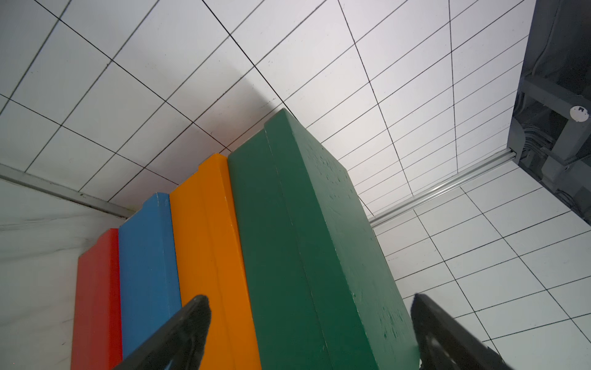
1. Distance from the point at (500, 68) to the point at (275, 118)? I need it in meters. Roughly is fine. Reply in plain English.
The point at (500, 68) lies at a distance from the point at (275, 118) of about 0.54 meters.
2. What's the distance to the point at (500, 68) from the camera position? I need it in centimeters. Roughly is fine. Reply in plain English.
Seen from the camera, the point at (500, 68) lies at a depth of 46 centimeters.
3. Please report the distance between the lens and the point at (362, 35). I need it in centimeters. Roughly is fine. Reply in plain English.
In this image, the depth of the point at (362, 35) is roughly 35 centimeters.
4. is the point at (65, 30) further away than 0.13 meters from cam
yes
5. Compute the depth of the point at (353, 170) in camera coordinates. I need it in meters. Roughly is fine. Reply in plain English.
Measured from the camera, the point at (353, 170) is 0.61 meters away.
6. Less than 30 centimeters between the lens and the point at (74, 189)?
no
